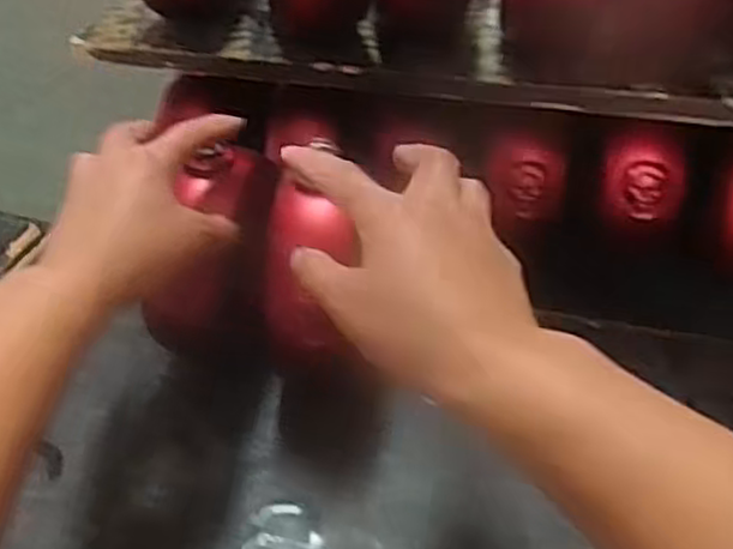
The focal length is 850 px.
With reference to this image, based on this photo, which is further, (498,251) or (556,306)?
(556,306)

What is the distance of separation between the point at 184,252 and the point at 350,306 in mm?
102

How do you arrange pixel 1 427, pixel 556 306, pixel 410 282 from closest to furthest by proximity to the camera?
pixel 1 427, pixel 410 282, pixel 556 306

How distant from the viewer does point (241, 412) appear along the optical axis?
1.779 feet

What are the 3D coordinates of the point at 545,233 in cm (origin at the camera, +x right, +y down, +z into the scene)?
(11.6, -2.8, 58.2)

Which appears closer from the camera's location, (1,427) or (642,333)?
(1,427)

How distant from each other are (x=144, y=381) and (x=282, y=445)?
10.7 centimetres

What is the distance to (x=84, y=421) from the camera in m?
0.529

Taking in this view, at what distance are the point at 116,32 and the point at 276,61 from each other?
0.408ft

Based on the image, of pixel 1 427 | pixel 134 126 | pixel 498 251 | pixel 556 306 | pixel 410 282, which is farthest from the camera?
pixel 556 306

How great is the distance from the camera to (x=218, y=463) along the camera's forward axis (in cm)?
51.5

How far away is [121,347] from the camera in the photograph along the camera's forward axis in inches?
23.27

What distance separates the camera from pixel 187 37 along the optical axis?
0.594 meters

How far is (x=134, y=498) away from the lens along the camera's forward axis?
491 mm

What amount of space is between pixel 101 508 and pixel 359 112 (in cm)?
29.7

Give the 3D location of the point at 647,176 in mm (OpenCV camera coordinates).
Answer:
(181, -65, 580)

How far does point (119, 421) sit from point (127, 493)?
56 mm

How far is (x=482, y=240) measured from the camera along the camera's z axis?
1.232 ft

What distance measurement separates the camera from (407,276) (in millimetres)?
345

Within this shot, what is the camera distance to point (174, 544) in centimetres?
47.3

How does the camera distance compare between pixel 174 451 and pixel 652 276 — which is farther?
pixel 652 276

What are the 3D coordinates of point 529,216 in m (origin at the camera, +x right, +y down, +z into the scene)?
(0.105, -0.039, 0.576)

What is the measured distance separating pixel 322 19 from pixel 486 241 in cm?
24.2
